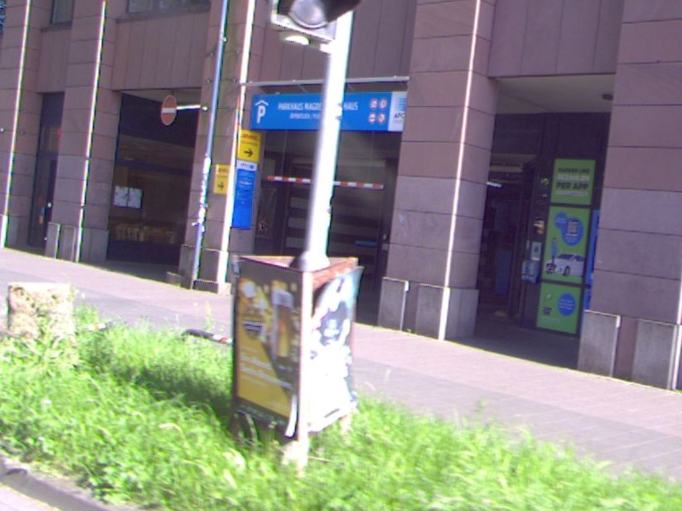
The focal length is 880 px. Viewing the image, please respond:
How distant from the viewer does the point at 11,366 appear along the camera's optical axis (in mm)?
6034

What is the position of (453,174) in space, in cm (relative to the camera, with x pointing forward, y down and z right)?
(1269, -112, 162)

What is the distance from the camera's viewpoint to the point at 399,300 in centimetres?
1327

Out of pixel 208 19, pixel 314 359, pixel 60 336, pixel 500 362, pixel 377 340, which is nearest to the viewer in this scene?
pixel 314 359

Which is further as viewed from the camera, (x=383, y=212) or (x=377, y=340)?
(x=383, y=212)

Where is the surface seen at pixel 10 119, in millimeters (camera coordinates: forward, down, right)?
(24322, -3212, -7874)

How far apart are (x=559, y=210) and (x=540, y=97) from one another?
2.10 m

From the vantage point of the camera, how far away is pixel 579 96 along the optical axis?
12992mm

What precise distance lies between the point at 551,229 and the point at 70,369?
10.0 metres

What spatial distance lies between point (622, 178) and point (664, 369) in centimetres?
233

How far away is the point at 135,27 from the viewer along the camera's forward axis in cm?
2080

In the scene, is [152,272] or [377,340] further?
[152,272]

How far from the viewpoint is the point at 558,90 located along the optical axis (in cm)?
1290

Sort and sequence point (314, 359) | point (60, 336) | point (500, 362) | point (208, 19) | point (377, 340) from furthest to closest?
1. point (208, 19)
2. point (377, 340)
3. point (500, 362)
4. point (60, 336)
5. point (314, 359)

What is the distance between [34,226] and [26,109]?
9.15ft

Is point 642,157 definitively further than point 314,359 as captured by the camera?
Yes

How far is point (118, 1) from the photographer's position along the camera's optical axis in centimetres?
2138

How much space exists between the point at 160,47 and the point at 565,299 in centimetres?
1039

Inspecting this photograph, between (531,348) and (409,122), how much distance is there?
12.3ft

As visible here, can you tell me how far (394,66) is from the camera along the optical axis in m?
14.3

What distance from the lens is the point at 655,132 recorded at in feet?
33.2

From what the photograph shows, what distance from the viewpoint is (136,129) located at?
22119 millimetres

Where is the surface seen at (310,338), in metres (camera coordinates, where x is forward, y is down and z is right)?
(4.74, 0.41, -0.14)
